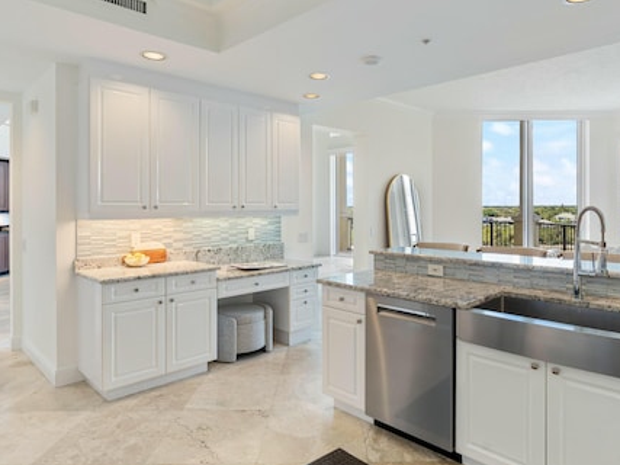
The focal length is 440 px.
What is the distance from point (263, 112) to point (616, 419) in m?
3.64

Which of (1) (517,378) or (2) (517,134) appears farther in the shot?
(2) (517,134)

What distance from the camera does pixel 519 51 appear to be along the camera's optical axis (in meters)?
2.87

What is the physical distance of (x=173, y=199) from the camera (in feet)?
12.2

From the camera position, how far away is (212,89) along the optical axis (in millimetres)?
3906

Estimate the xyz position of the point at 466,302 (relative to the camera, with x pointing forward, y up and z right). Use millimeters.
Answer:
(2223, -361, 814)

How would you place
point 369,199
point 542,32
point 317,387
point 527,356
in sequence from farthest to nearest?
point 369,199
point 317,387
point 542,32
point 527,356

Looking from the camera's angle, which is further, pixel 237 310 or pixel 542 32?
pixel 237 310

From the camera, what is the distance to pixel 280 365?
3.89 m

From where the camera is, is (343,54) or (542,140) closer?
(343,54)

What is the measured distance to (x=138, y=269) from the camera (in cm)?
354

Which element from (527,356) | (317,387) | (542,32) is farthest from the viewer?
(317,387)

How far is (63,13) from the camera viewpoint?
8.02ft

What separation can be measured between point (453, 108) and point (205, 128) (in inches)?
174

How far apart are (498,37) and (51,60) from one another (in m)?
3.16

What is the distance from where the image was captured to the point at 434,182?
23.4 feet

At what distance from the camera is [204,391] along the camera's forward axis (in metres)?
3.39

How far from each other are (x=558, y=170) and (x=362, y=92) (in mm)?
4837

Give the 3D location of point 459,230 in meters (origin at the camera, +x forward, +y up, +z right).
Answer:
(7.09, 0.04, 2.49)

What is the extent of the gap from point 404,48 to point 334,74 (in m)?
0.77

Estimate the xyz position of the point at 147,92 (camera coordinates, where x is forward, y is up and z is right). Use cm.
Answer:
(352, 113, -129)

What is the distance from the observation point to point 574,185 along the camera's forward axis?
23.3 feet

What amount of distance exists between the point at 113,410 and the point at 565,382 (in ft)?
9.25
